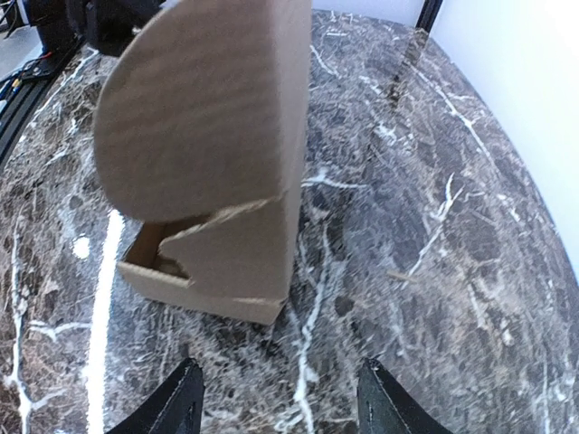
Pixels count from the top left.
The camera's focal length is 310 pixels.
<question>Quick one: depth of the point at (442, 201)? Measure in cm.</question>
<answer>30.0 cm.</answer>
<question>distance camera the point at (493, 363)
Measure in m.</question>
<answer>0.211 m.</answer>
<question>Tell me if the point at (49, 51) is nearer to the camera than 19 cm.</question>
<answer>No.</answer>
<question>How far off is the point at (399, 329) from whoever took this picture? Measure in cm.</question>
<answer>22.4 cm.</answer>
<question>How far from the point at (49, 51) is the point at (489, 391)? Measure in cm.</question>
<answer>74.2 cm.</answer>
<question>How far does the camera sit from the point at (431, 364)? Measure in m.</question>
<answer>0.210 m.</answer>
